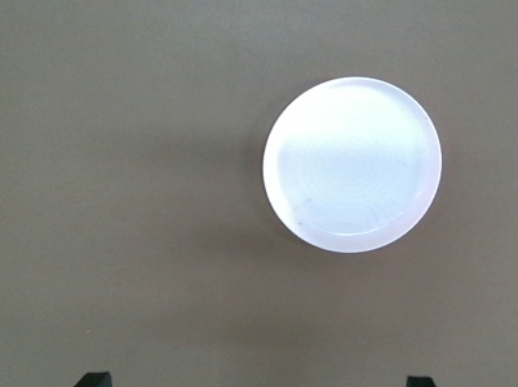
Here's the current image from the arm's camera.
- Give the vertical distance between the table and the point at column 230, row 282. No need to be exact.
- 0 cm.
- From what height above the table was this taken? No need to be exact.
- 52 cm.
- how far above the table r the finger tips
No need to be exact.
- 38 cm.
